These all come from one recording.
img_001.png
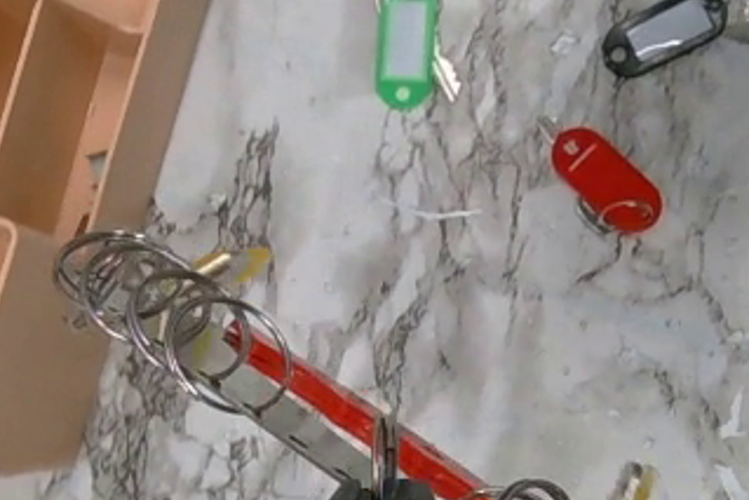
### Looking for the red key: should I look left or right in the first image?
right

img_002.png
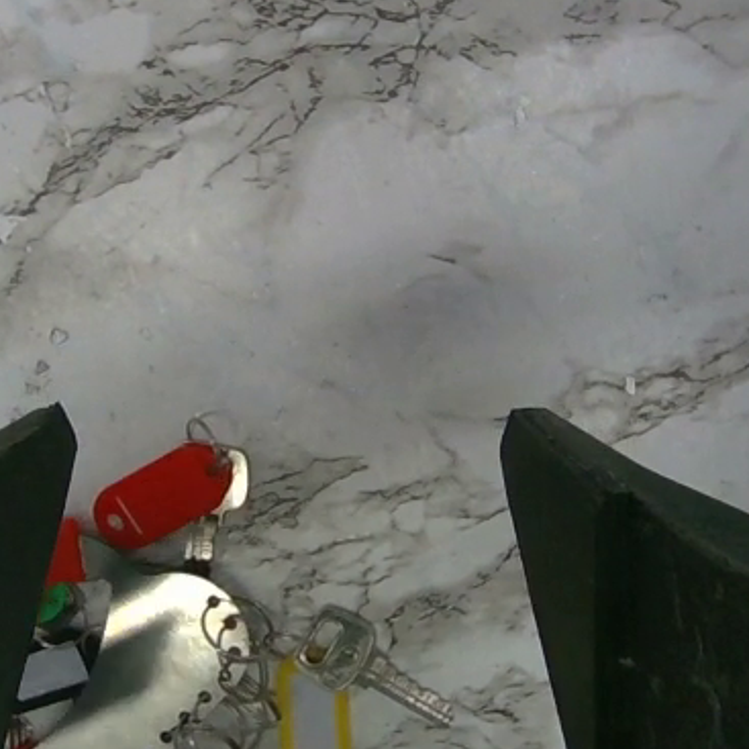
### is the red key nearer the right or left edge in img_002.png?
left

